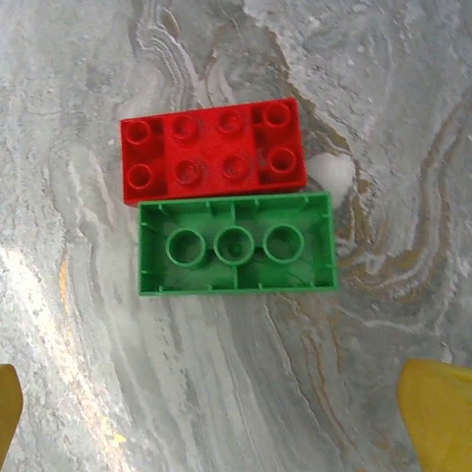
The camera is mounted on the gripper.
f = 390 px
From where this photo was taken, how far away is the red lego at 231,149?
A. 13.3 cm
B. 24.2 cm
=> A.
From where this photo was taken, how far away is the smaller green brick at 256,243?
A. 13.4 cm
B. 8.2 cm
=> A.
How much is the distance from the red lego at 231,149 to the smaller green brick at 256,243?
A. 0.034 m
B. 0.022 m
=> A.
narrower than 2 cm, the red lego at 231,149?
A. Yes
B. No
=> B.
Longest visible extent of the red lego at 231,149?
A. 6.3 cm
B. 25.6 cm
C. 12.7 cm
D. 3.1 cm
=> A.
